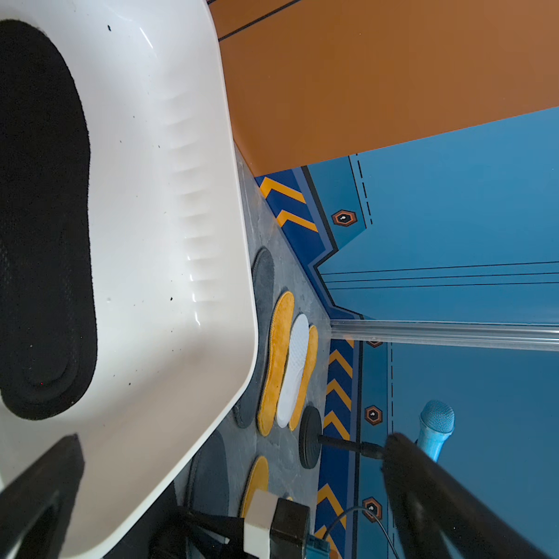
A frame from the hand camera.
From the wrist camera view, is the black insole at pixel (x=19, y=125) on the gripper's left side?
yes
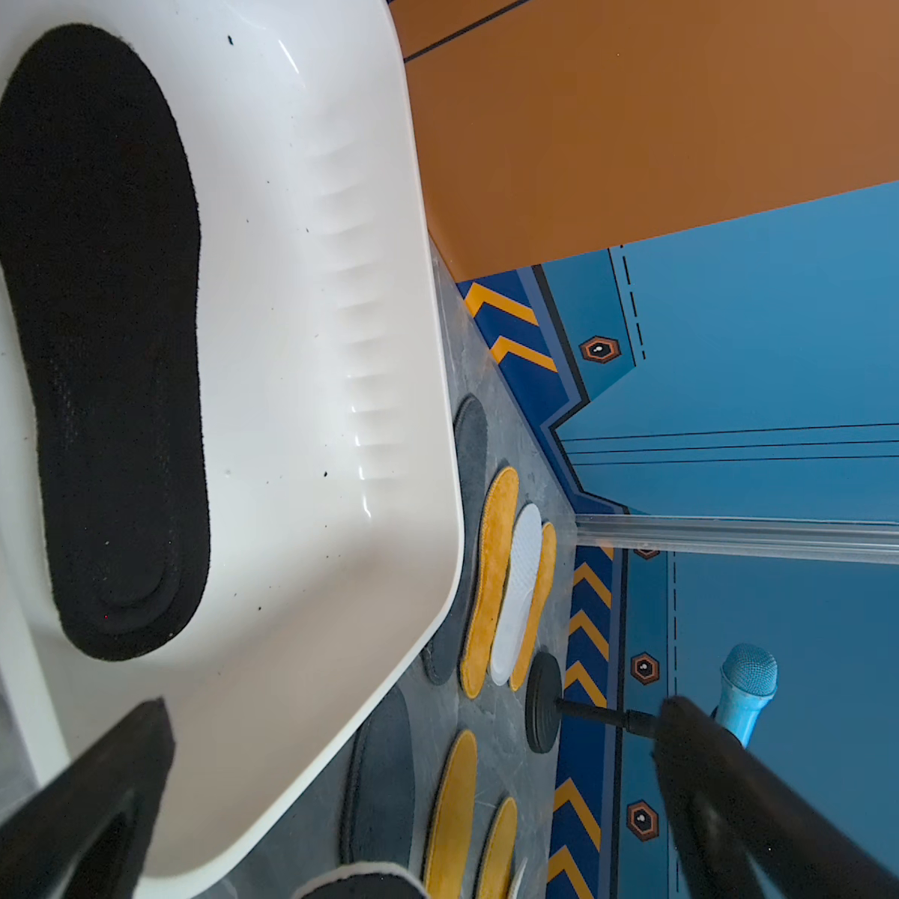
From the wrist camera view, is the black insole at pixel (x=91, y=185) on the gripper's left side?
yes
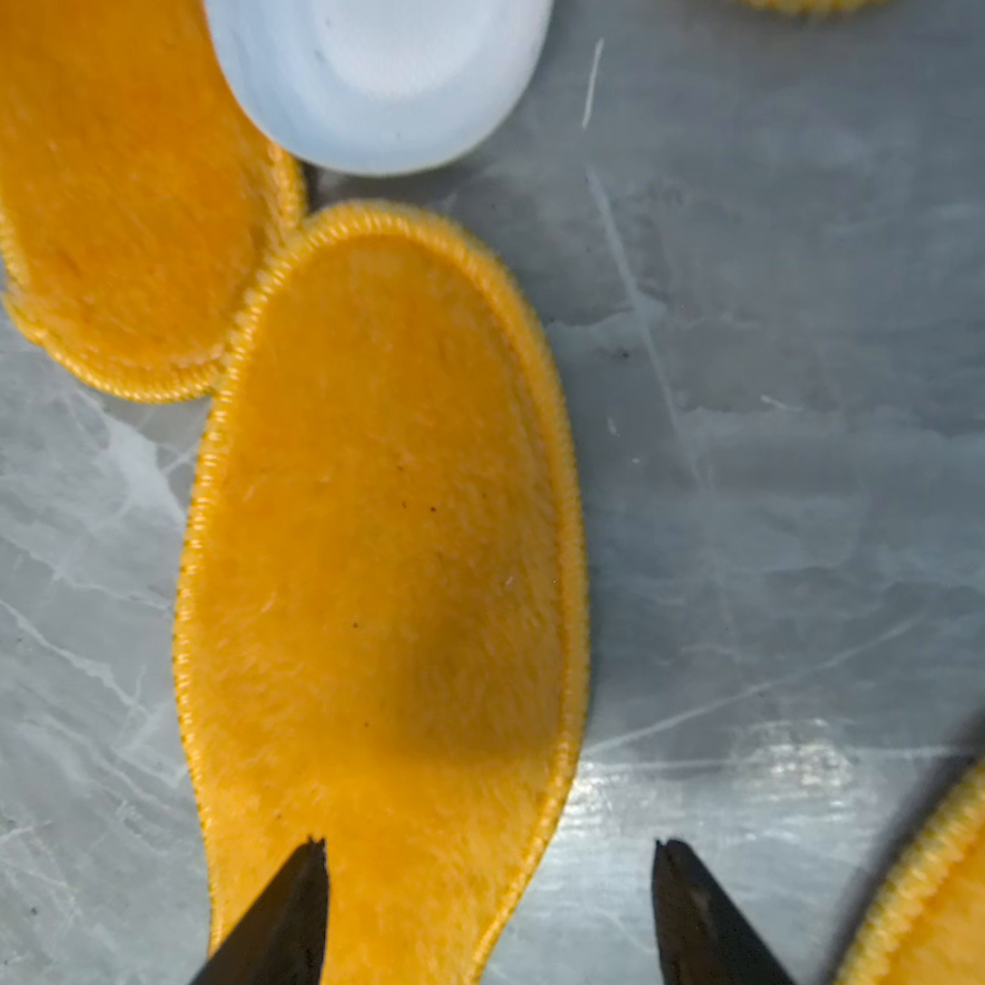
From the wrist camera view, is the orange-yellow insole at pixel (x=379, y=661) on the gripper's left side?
yes
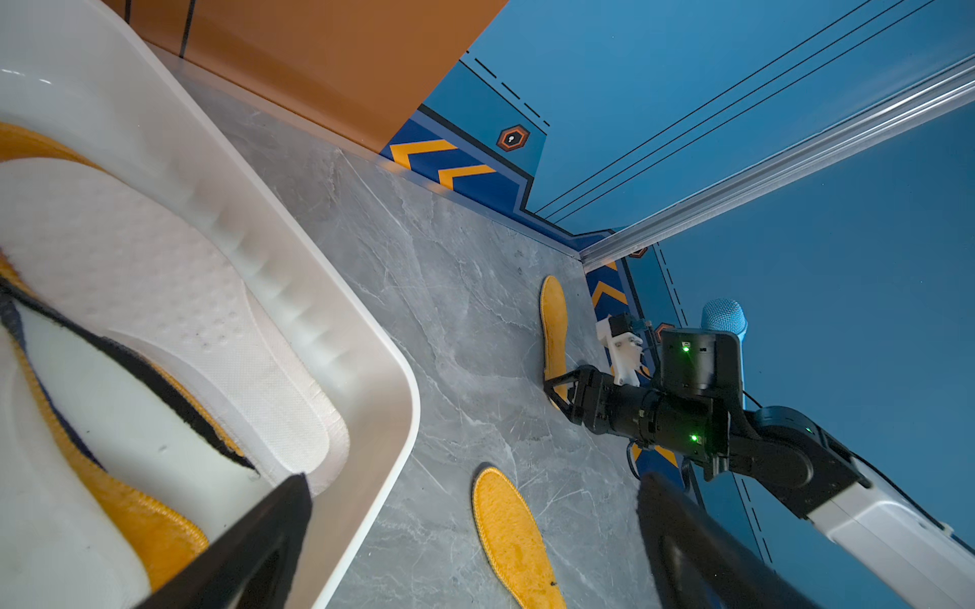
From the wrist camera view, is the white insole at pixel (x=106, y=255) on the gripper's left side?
yes
